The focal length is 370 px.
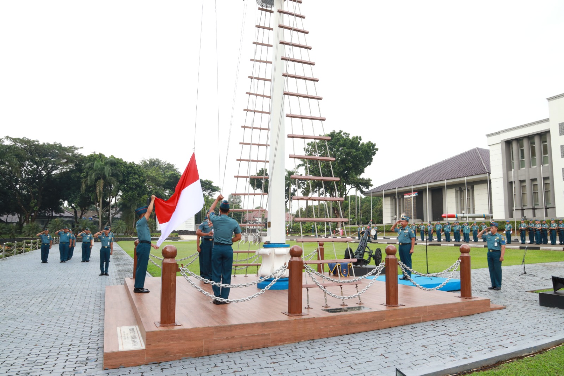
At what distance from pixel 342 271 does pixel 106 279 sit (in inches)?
321

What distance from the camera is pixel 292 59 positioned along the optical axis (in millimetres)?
8594

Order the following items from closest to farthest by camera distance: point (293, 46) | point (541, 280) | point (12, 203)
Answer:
point (293, 46) → point (541, 280) → point (12, 203)

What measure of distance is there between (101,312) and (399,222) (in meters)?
7.40

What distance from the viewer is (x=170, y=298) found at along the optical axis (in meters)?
5.06

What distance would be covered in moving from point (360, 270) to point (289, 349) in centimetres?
744

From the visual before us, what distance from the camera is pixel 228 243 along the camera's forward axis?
6.40 meters

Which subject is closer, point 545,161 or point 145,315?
point 145,315

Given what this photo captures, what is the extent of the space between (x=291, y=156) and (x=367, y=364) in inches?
172

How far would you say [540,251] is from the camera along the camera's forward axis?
21.0 m

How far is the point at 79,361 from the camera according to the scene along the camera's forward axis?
15.1 ft

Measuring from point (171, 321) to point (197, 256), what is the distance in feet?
55.6

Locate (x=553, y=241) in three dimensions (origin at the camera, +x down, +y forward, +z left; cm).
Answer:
(343, 2362, -1729)

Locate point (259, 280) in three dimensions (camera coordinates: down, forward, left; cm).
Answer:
(149, 598, 37)

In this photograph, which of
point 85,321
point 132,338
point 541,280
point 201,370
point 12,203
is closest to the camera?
point 201,370

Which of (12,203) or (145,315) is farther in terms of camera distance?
(12,203)

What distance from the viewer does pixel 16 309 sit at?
7.78m

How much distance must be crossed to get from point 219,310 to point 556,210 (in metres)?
32.8

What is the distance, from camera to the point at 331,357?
484 cm

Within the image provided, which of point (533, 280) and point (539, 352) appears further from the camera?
point (533, 280)

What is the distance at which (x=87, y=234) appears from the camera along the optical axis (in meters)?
20.0

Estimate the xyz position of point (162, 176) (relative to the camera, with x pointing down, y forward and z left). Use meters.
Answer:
(-2.19, 68.62, 22.15)

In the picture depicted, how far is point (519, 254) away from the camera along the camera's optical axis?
1994 cm
